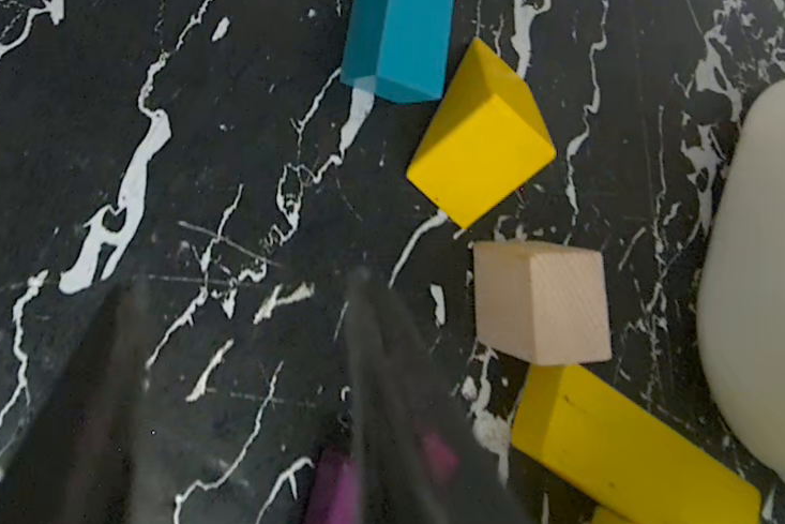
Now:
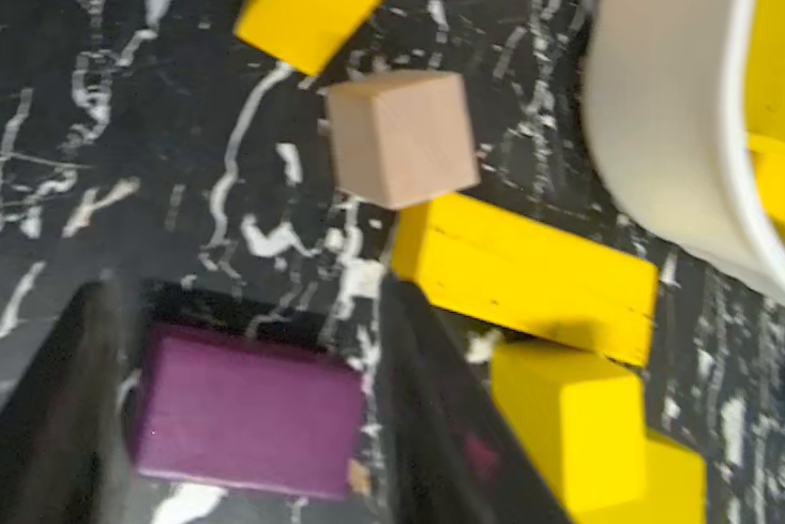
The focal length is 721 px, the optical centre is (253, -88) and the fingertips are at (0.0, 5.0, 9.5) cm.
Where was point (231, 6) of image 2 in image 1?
[405, 152]
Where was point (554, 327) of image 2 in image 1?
out of view
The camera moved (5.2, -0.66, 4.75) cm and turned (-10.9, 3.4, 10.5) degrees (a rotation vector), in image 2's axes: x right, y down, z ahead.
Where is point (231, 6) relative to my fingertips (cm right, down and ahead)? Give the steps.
Same point in image 1: (405, 152)
Lens distortion: small
Without the rotation = (405, 152) rotated by (10.9, -3.4, -10.5) degrees = (383, -20)
Disparity in x = 383 - 231 = 152 px
Pixels from centre = 383 - 253 = 130 px
Depth = (focal length * move right - pixels from centre * move ahead) / disparity = (721 * 5.2 - 130 * 4.75) / 152 = (3749.2 - 617.5) / 152 = 3131.7 / 152 = 20.6 cm
Right of the camera ~ -0.6 cm
Down from the camera ~ 2.5 cm
From the fingertips = (right, down, depth) - fingertips = (-0.6, 2.5, 20.6) - (0.0, 5.0, 9.5) = (-0.6, -2.5, 11.1) cm
Between the fingers? no
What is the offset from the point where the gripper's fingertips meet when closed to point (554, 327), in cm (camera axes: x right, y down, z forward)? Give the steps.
Same point in image 1: out of view, so can't triangulate
Depth ~ 21.7 cm
Right of the camera ~ 9.1 cm
Down from the camera ~ 11.7 cm
From the fingertips = (right, down, depth) - fingertips = (9.1, 11.7, 21.7) - (0.0, 5.0, 9.5) = (9.1, 6.7, 12.2) cm
Between the fingers? no
